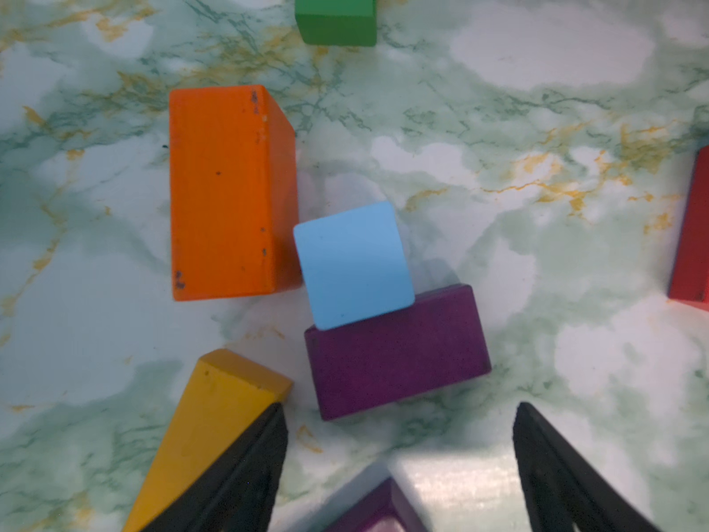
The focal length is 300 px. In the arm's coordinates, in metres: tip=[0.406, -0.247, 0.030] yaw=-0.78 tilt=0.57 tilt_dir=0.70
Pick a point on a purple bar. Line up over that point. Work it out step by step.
Purple bar: pixel (396, 353)
Spot straight below the gripper: (393, 410)
Offset right in the picture: about 0.002 m
Offset up in the picture: about 0.018 m
Picture right, in the arm's axes = (cos(yaw), sin(yaw)) = (cos(-0.78), sin(-0.78)) = (0.711, -0.703)
Picture up, in the arm's axes = (-sin(yaw), cos(yaw)) = (0.703, 0.711)
Move = offset right * picture right + offset up * picture up = 0.002 * (0.711, -0.703) + 0.018 * (0.703, 0.711) = (0.014, 0.011) m
New position = tip + move = (0.406, -0.247) + (0.014, 0.011) = (0.420, -0.236) m
Distance to move = sqrt(0.014^2 + 0.011^2) = 0.018 m
Lined up before moving (within 0.02 m)? 0.018 < 0.02, so yes
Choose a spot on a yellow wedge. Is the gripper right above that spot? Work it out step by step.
Yellow wedge: pixel (212, 415)
Spot straight below the gripper: (393, 410)
Offset right in the picture: about -0.059 m
Offset up in the picture: about 0.000 m
Picture right, in the arm's axes = (cos(yaw), sin(yaw)) = (cos(-0.78), sin(-0.78)) = (0.711, -0.703)
Picture up, in the arm's axes = (-sin(yaw), cos(yaw)) = (0.703, 0.711)
Move = offset right * picture right + offset up * picture up = -0.059 * (0.711, -0.703) + 0.000 * (0.703, 0.711) = (-0.042, 0.041) m
New position = tip + move = (0.406, -0.247) + (-0.042, 0.041) = (0.364, -0.206) m
Distance to move = sqrt((-0.042)^2 + 0.041^2) = 0.059 m
Lined up (within 0.02 m)? 0.059 >= 0.02, so no
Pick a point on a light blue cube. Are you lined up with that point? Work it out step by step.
Light blue cube: pixel (353, 265)
Spot straight below the gripper: (393, 410)
Offset right in the picture: about -0.013 m
Offset up in the picture: about 0.046 m
Picture right, in the arm's axes = (cos(yaw), sin(yaw)) = (cos(-0.78), sin(-0.78)) = (0.711, -0.703)
Picture up, in the arm's axes = (-sin(yaw), cos(yaw)) = (0.703, 0.711)
Move = offset right * picture right + offset up * picture up = -0.013 * (0.711, -0.703) + 0.046 * (0.703, 0.711) = (0.023, 0.042) m
New position = tip + move = (0.406, -0.247) + (0.023, 0.042) = (0.429, -0.205) m
Distance to move = sqrt(0.023^2 + 0.042^2) = 0.048 m
Lined up (within 0.02 m)? 0.048 >= 0.02, so no
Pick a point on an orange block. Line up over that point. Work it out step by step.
Orange block: pixel (230, 193)
Spot straight below the gripper: (393, 410)
Offset right in the picture: about -0.048 m
Offset up in the picture: about 0.066 m
Picture right, in the arm's axes = (cos(yaw), sin(yaw)) = (cos(-0.78), sin(-0.78)) = (0.711, -0.703)
Picture up, in the arm's axes = (-sin(yaw), cos(yaw)) = (0.703, 0.711)
Move = offset right * picture right + offset up * picture up = -0.048 * (0.711, -0.703) + 0.066 * (0.703, 0.711) = (0.012, 0.081) m
New position = tip + move = (0.406, -0.247) + (0.012, 0.081) = (0.418, -0.166) m
Distance to move = sqrt(0.012^2 + 0.081^2) = 0.082 m
Lined up before moving (within 0.02 m)? 0.082 >= 0.02, so no
